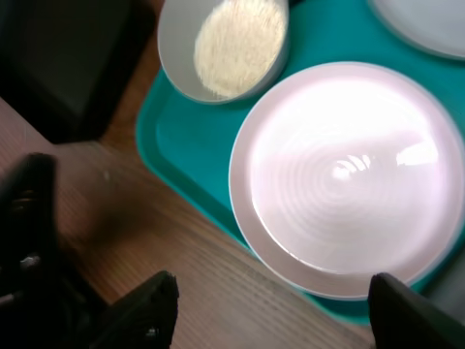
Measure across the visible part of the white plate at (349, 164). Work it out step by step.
Physical span ≈ 18.7 cm
Opposite edges: (236, 215), (461, 141)
Apparent span = √((461 − 236)² + (215 − 141)²) = 237 px
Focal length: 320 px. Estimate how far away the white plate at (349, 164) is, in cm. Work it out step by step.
Distance from the camera = focal length × physical span / apparent span = 320 × 18.7 / 237 = 25.2 cm
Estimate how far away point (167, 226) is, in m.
0.338
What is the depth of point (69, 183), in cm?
38.9
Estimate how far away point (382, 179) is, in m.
0.253
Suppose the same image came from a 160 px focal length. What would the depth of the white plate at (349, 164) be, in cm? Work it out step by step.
Distance from the camera = focal length × physical span / apparent span = 160 × 18.7 / 237 = 12.6 cm
